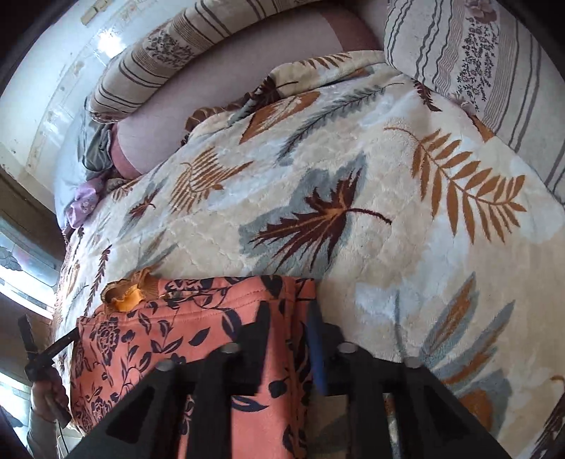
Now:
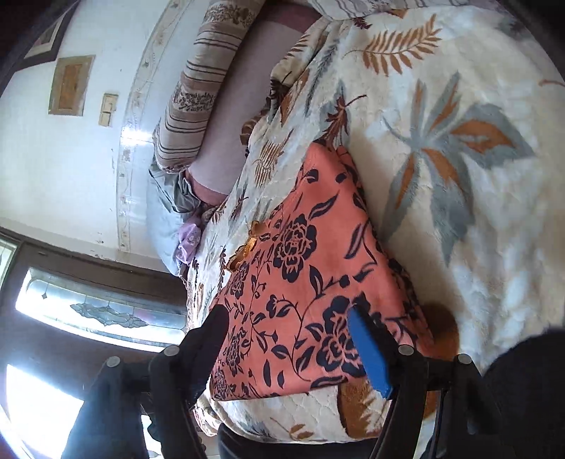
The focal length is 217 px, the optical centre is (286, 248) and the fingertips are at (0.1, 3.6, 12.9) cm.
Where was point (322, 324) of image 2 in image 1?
out of view
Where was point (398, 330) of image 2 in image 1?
out of view
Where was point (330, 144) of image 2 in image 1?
[292, 253]
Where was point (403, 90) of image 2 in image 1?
[444, 266]
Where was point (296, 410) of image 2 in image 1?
out of view
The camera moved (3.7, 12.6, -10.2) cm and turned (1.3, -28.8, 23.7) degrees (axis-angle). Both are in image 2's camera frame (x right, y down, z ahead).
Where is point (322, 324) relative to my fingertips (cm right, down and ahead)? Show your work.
Same point in image 1: out of view, so can't triangulate
Depth ≈ 17.9 cm
Right of the camera ≈ 3.1 cm
Down from the camera ≈ 6.6 cm
From the fingertips = (right, down, depth) - fingertips = (3.1, 6.6, 17.9) - (0.1, 3.6, 12.9) = (3.0, 3.0, 5.0) cm
Between the fingers? no
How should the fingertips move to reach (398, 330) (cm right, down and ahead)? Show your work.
Same point in image 1: out of view, so can't triangulate
Depth ≈ 11.2 cm
Right of the camera ≈ 6.8 cm
Down from the camera ≈ 5.0 cm
From the fingertips = (right, down, depth) - fingertips = (6.8, 5.0, 11.2) - (0.1, 3.6, 12.9) = (6.7, 1.4, -1.7) cm
Between the fingers? no
